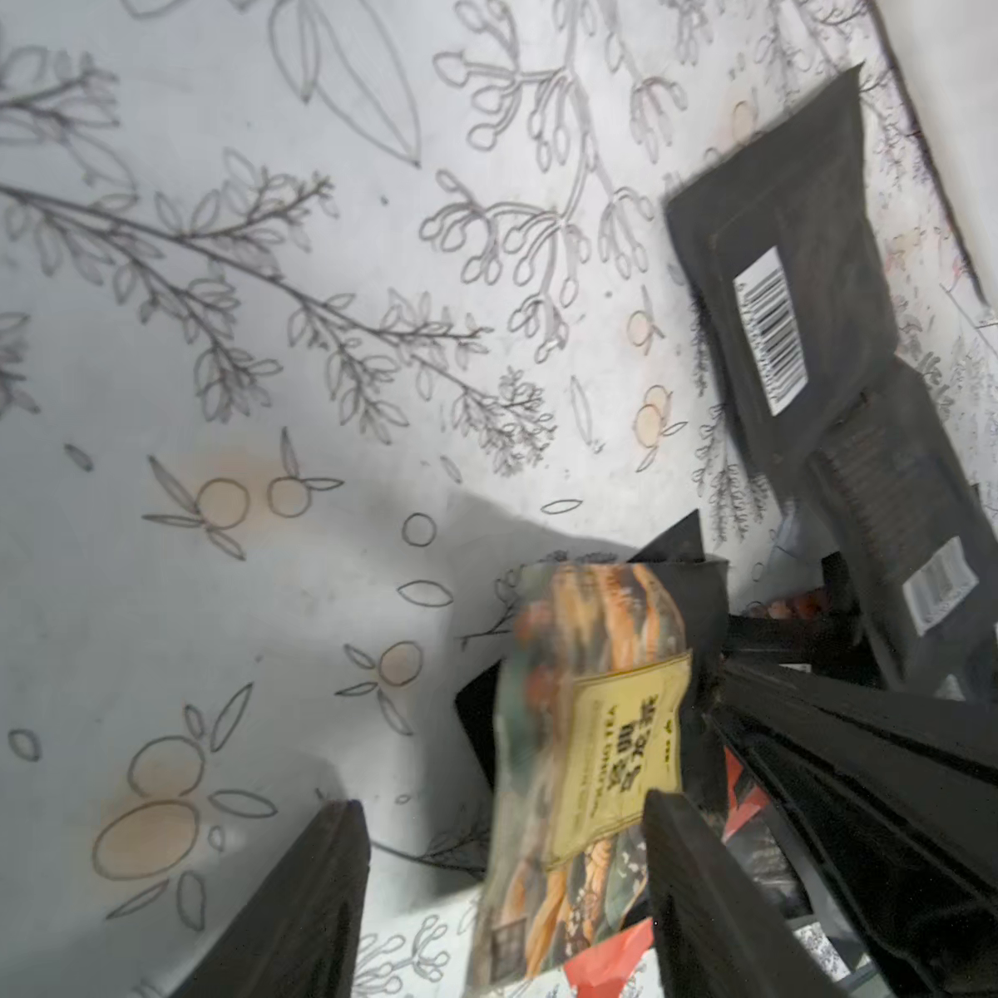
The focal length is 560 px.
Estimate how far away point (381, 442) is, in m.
0.09
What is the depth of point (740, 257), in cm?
13.0
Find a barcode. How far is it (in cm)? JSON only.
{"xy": [761, 282], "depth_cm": 13.6}
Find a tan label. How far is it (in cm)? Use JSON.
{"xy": [622, 760], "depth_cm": 11.9}
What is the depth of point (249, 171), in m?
0.07
